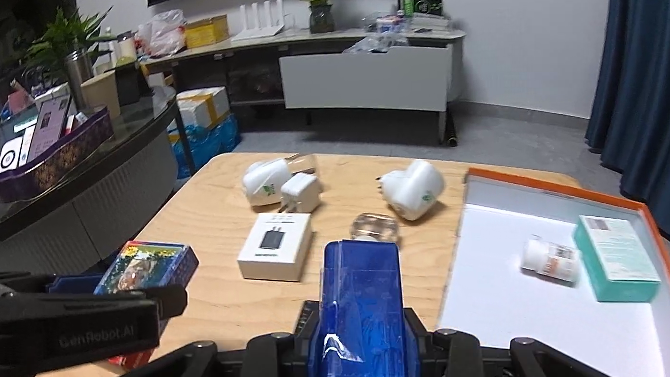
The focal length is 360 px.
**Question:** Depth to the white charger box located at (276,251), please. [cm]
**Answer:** 31.0 cm

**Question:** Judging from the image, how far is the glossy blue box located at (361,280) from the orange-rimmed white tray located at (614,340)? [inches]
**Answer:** 9.9 in

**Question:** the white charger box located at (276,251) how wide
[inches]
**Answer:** 2.4 in

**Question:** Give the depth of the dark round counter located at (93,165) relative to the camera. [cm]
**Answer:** 43.9 cm

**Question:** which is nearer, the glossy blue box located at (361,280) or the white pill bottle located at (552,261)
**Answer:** The glossy blue box

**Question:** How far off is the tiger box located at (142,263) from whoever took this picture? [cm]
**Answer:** 18.2 cm

